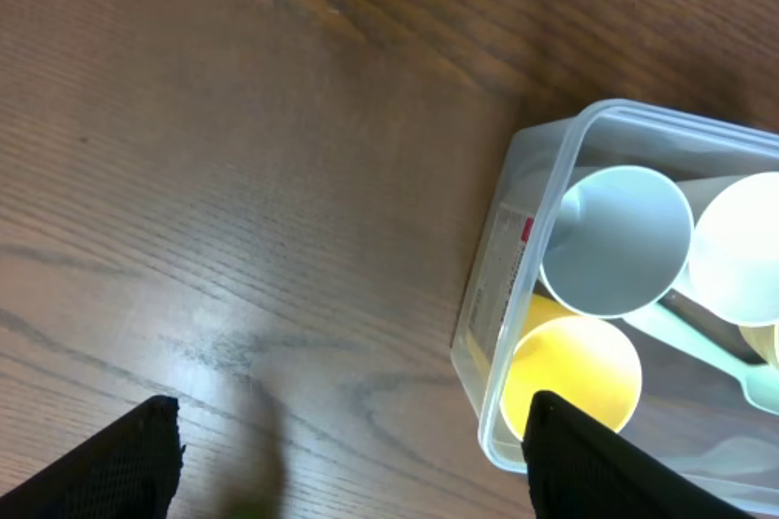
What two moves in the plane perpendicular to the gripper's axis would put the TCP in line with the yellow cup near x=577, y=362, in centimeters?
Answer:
right 13.2 centimeters and down 11.3 centimeters
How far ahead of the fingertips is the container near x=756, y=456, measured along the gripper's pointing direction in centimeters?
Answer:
20.1 centimeters
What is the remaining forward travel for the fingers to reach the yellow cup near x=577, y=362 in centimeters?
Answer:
15.3 centimeters
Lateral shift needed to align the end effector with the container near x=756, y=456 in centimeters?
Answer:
right 31.8 centimeters
